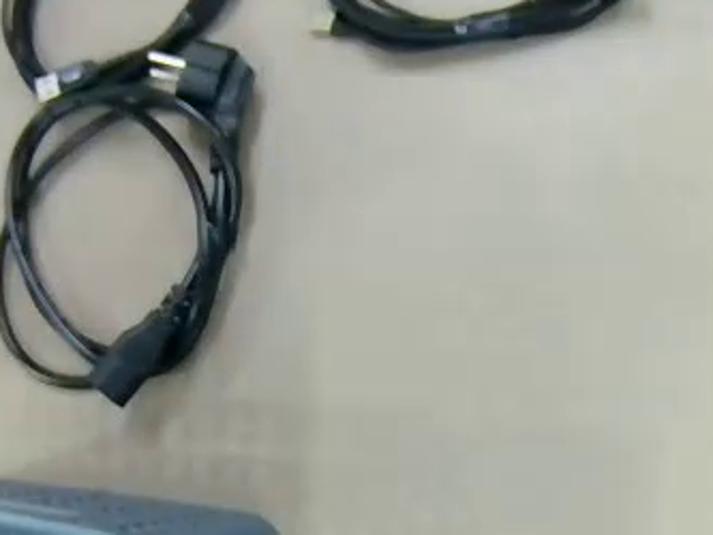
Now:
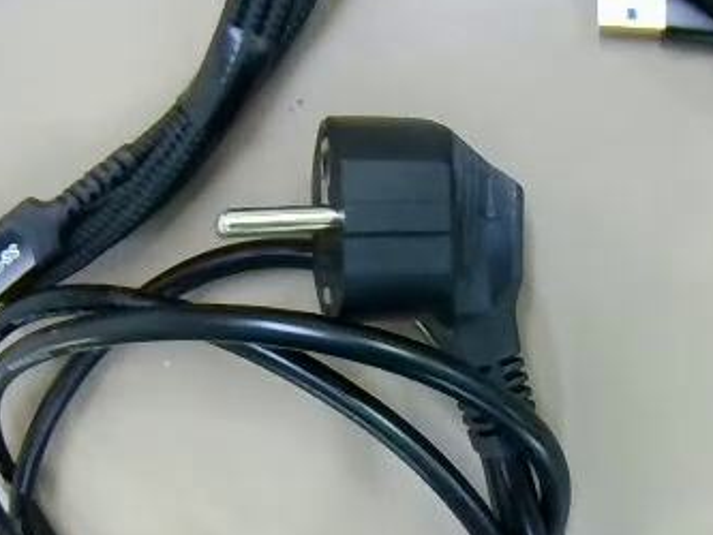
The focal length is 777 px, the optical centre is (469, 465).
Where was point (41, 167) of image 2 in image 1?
[100, 60]
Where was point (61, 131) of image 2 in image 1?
[113, 48]
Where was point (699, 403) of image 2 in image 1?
[316, 181]
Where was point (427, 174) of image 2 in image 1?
[221, 56]
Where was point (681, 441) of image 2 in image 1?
[305, 199]
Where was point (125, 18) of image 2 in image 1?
[154, 10]
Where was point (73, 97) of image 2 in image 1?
[123, 36]
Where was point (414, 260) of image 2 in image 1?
[206, 81]
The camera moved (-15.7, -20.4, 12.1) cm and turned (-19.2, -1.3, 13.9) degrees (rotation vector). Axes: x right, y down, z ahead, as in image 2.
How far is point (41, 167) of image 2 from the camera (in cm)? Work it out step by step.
Match in image 1: (100, 60)
Lens distortion: too large to triangulate
Estimated depth ~ 15.4 cm
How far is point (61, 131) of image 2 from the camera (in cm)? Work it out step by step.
Match in image 1: (113, 48)
Lens distortion: too large to triangulate
Estimated depth ~ 15.0 cm
